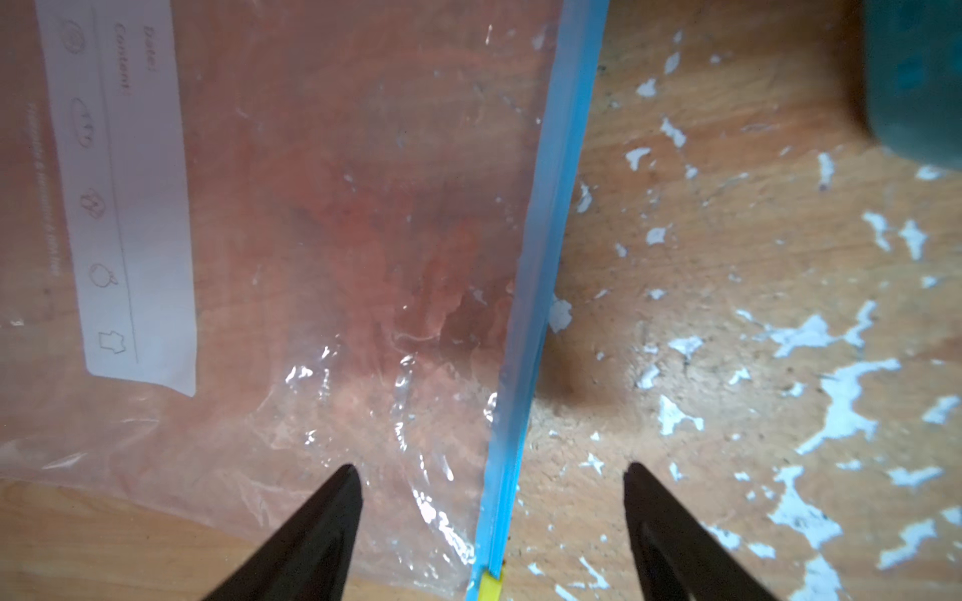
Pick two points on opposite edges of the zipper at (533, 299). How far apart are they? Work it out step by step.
True size ≈ 1.3 cm
Edge pixels: (514, 296), (553, 303)
Size in the image = √((553 - 514)² + (303 - 296)²) = 40 px
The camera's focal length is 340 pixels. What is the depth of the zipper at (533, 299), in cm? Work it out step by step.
Distance = focal length · true size / size in the image = 340 · 1.3 / 40 = 11.1 cm
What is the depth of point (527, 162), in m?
0.105
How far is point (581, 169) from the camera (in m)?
0.104
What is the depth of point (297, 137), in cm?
11.5
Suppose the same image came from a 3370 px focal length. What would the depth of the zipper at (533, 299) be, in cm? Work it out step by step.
Distance = focal length · true size / size in the image = 3370 · 1.3 / 40 = 109.5 cm
